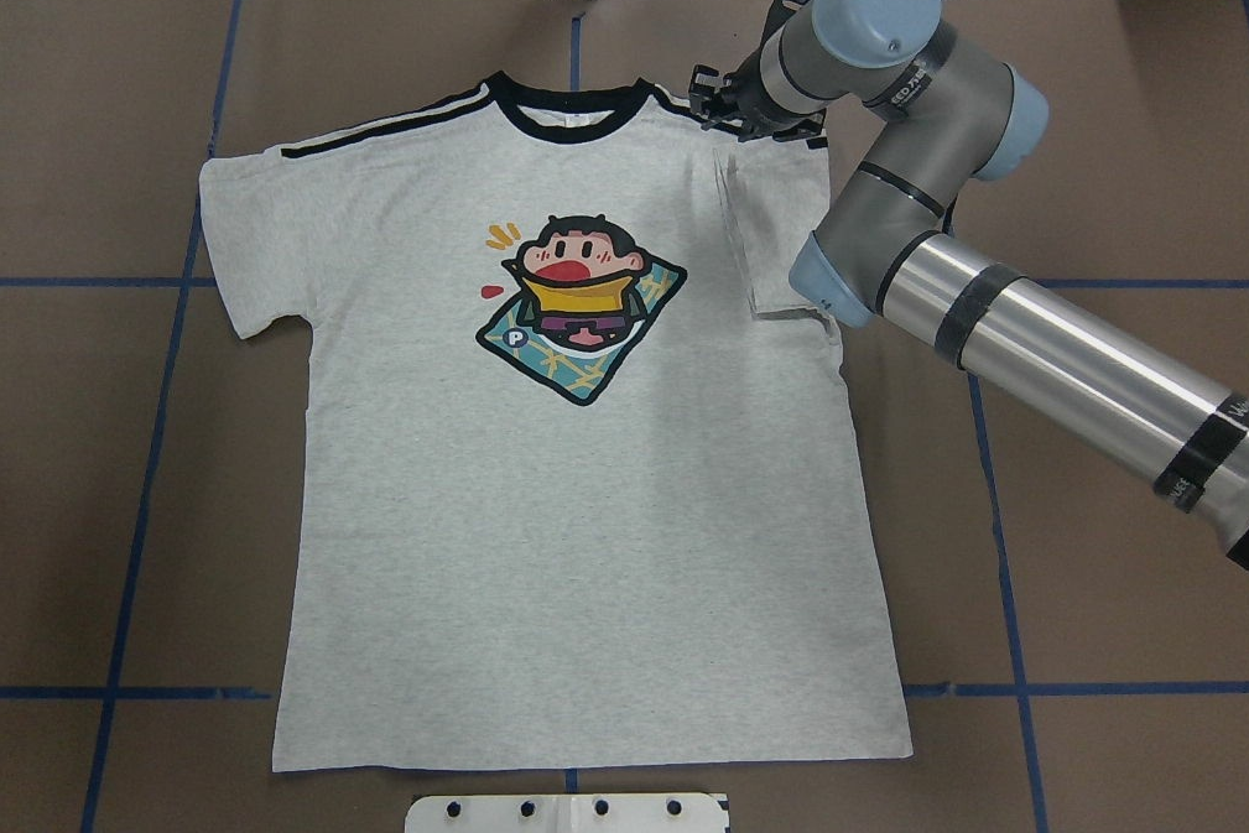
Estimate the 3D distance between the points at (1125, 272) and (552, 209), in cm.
60.7
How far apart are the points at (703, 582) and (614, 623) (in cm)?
8.9
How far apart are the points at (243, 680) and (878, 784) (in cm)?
55.5
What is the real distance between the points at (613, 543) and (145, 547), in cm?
43.0
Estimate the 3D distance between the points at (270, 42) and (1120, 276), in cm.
96.9
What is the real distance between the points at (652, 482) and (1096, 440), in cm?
38.0
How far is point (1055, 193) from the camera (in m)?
0.941
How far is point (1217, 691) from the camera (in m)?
0.762
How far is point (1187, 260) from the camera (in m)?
0.913
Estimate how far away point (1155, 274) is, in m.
0.911
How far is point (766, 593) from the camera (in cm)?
78.7
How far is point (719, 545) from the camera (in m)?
0.799
